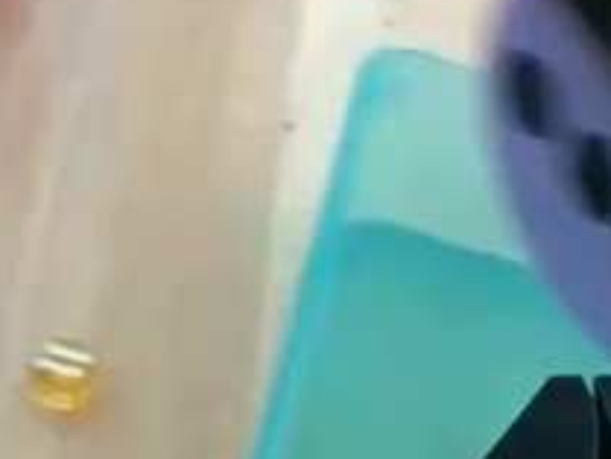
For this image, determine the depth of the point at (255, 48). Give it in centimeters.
About 38.5 cm.
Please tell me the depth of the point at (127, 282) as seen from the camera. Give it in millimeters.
About 301 mm.
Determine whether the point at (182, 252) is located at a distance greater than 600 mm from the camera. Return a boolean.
False
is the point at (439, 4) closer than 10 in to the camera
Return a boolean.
False
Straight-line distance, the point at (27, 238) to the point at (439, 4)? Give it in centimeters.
About 21.8 cm.
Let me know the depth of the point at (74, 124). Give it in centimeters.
About 33.9 cm.
